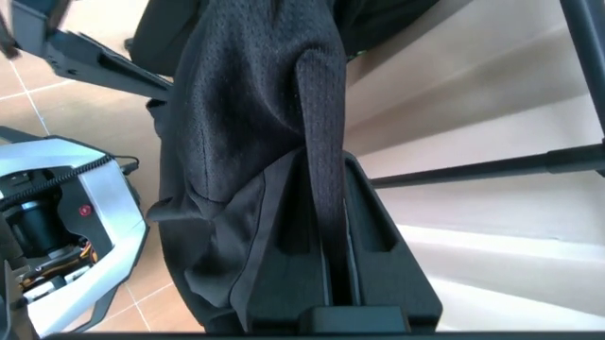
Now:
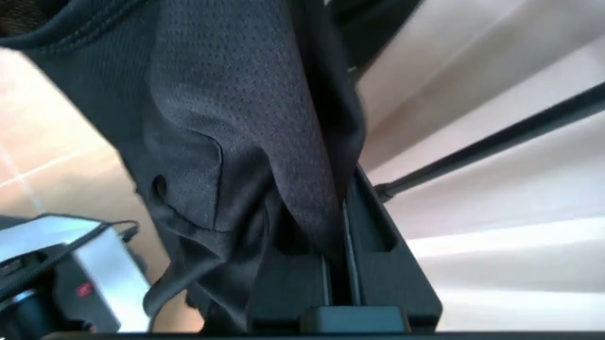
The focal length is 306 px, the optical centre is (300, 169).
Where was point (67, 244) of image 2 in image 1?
[73, 167]
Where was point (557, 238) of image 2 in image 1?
[497, 247]
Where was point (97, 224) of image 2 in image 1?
[102, 155]
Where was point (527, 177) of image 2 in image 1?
[487, 193]
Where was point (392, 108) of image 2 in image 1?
[391, 105]
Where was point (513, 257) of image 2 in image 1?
[460, 255]
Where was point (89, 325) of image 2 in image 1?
[85, 240]
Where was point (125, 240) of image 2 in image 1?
[125, 173]
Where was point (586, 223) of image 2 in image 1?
[521, 240]
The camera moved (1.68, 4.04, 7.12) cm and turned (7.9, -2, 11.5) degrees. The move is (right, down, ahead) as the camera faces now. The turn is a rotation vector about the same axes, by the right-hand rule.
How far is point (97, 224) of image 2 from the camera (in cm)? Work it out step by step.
Same point in image 1: (102, 155)
Lens distortion: small
With the camera's turn undone = (102, 155) rotated by (-7.9, 2, -11.5) degrees = (120, 235)
Parallax in x = 120 - 97 = 23 px
Pixels from centre = 120 - 300 = -180 px
Depth = (focal length · move right - pixels from centre · move ahead) / parallax = (306 · 1.68 - (-180) · 7.12) / 23 = (514.08 - (-1281.6)) / 23 = 1795.68 / 23 = 78.1 cm
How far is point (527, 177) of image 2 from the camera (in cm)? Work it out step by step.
Same point in image 1: (487, 193)
Lens distortion: small
With the camera's turn undone = (487, 193) rotated by (-7.9, 2, -11.5) degrees = (510, 196)
Parallax in y = 196 - 177 = 19 px
Pixels from centre = 196 - 169 = 27 px
Depth = (focal length · move down - pixels from centre · move ahead) / parallax = (306 · 4.04 - 27 · 7.12) / 19 = (1236.24 - 192.24) / 19 = 1044 / 19 = 54.9 cm
